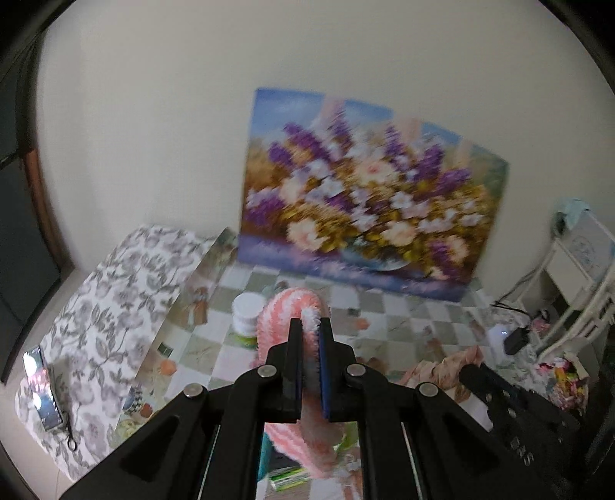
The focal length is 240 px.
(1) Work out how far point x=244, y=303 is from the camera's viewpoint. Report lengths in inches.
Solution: About 13.6 inches.
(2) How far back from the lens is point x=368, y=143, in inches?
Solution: About 16.3 inches.
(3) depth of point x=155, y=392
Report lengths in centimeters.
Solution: About 28.4 centimeters.
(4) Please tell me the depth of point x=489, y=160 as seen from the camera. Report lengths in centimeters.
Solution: About 38.3 centimeters.
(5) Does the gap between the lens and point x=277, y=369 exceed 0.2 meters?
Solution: Nope.
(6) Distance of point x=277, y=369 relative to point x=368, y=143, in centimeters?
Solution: About 45.4 centimeters.
